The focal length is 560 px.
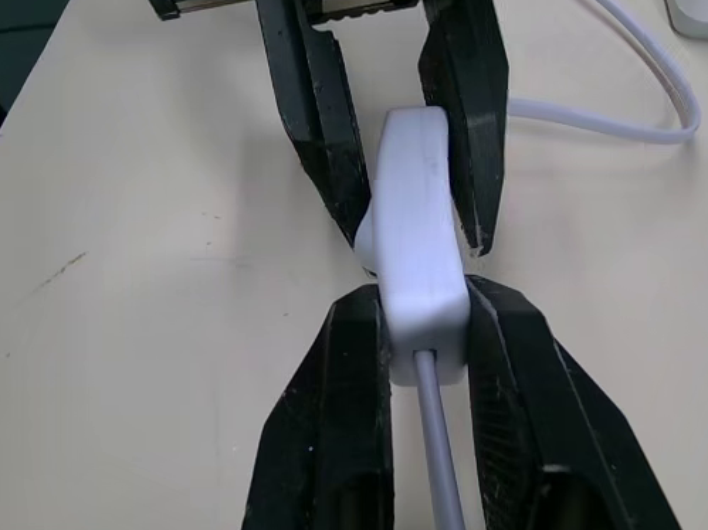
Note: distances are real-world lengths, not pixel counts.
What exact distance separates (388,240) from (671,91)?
0.636 feet

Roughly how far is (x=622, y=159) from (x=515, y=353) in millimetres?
163

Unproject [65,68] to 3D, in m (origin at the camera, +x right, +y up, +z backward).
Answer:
(-0.117, 0.080, -0.225)

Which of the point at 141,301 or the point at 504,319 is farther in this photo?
the point at 141,301

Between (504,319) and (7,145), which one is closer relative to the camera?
(504,319)

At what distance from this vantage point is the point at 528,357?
0.071 meters

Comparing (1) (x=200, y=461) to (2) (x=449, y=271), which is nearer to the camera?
(2) (x=449, y=271)

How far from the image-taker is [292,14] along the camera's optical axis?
0.389 ft

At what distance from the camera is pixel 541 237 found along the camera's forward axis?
186 mm

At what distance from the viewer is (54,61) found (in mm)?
228

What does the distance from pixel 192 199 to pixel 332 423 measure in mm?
143

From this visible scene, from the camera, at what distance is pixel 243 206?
19.0cm

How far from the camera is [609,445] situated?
0.204 feet

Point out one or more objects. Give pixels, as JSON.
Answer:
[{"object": "cord", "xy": [436, 475]}]

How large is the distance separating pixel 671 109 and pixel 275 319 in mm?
178

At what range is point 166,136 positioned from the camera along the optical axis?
8.09 inches

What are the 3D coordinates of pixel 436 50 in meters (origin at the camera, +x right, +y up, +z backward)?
(0.019, 0.050, -0.127)

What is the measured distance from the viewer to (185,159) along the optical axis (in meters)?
0.200
